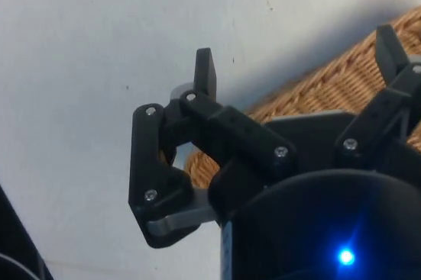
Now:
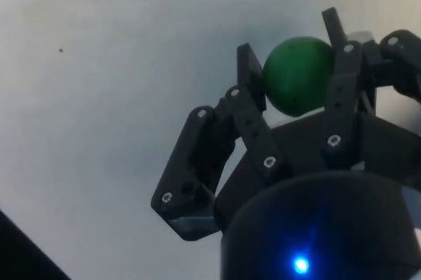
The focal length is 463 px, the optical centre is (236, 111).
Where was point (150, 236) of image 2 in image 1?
[96, 125]
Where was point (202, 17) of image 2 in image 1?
out of view
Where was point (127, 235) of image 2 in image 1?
[73, 122]
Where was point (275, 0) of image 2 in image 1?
out of view
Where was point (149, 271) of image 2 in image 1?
[84, 167]
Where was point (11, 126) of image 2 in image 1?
out of view
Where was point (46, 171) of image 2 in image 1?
[8, 35]
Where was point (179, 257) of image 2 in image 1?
[118, 152]
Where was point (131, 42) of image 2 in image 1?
out of view
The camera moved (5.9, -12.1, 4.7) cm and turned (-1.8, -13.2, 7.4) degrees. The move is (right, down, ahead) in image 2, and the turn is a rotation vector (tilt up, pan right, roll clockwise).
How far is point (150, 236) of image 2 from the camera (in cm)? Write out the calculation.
Same point in image 1: (96, 125)
Lens distortion: small
Without the rotation = (96, 125) rotated by (1.8, 13.2, -7.4) degrees = (208, 121)
Parallax in y = 121 − 236 = -115 px
Pixels from centre = 121 − 111 = 10 px
Depth = (focal length × move down − pixels from centre × move ahead) / parallax = (463 × (-12.1) − 10 × 4.7) / (-115) = (-5602.3 − 47) / (-115) = -5649.3 / (-115) = 49.1 cm
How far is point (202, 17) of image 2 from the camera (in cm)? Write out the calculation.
Same point in image 1: out of view, so can't triangulate
Estimated depth ≈ 31.5 cm
